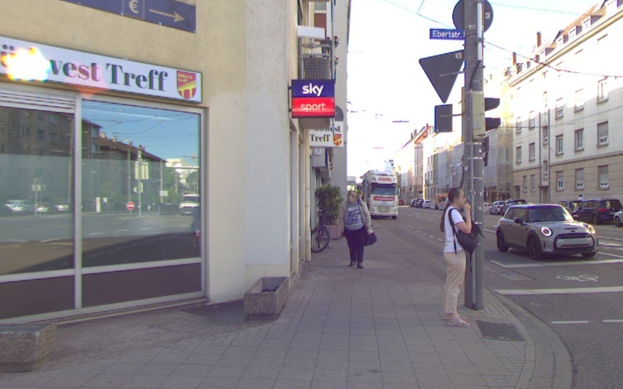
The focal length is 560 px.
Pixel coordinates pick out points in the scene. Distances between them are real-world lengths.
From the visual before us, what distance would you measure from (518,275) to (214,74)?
747 centimetres

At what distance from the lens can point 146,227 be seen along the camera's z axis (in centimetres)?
732

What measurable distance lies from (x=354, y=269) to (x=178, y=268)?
4.31m

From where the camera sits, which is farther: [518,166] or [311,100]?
[518,166]

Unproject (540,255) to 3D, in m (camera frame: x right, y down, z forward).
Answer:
(6.12, 1.58, 14.42)

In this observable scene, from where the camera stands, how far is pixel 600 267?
1197 centimetres

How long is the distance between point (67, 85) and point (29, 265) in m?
1.97

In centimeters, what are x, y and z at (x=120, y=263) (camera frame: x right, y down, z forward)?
(-231, 80, 702)

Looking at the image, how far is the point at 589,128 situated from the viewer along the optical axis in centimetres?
4367

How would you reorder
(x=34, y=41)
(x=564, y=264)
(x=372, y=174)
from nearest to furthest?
(x=34, y=41), (x=564, y=264), (x=372, y=174)

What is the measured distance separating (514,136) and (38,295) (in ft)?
204

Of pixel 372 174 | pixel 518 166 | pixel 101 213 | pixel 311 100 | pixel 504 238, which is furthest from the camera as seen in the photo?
pixel 518 166

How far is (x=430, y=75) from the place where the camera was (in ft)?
27.9

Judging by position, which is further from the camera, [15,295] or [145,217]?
[145,217]

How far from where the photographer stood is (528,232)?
49.2 ft

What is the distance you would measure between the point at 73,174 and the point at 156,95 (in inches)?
53.7

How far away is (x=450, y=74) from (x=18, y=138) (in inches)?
262

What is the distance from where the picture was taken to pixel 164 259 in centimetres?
740

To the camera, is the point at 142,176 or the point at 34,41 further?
the point at 142,176

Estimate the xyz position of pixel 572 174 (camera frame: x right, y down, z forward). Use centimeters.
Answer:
(2277, -174, 4676)

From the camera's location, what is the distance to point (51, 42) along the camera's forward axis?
6.33 meters

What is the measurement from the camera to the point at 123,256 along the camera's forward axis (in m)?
7.09

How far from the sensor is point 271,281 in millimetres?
7963
